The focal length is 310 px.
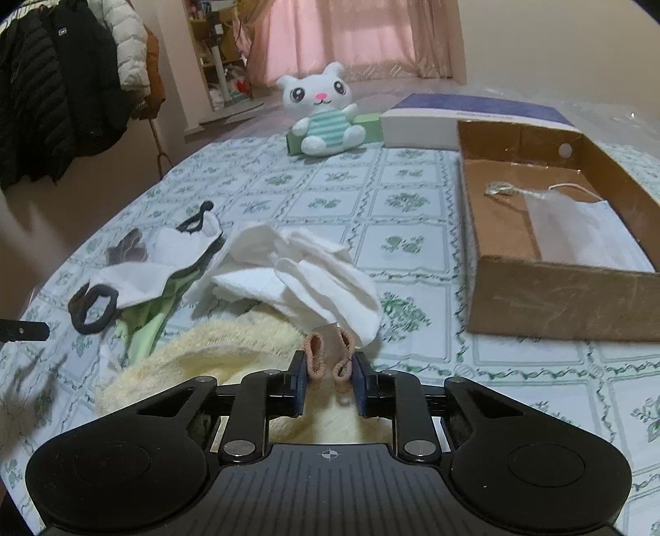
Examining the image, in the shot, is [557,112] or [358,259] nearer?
[358,259]

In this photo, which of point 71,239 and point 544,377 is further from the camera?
point 71,239

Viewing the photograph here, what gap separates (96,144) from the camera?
707mm

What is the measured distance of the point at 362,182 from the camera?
1.307 ft

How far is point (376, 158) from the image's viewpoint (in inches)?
18.29

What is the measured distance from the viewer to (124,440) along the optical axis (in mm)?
55

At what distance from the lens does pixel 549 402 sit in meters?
0.14

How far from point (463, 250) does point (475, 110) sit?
0.36 m

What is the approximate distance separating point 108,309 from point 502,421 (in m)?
0.27

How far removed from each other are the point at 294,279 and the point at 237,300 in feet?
0.25

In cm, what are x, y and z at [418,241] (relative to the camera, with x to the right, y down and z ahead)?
(8.3, -4.1, 27.9)

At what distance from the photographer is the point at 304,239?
0.21 meters

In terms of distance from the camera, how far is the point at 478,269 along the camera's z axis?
16.1cm

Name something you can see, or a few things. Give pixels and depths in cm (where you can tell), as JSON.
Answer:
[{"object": "crumpled white cloth", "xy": [305, 272], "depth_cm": 20.4}, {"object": "open cardboard box", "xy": [557, 297], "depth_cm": 15.1}, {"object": "white face mask", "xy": [586, 231], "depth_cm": 20.4}, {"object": "small pink hair tie", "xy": [314, 370]}, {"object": "fluffy yellow towel", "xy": [215, 351], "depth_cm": 17.5}]

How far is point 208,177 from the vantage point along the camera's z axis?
0.54 metres

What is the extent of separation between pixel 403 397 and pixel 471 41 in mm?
1396

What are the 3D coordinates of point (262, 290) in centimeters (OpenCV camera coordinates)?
(-4.7, 0.4, 21.4)

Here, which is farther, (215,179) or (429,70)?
(429,70)
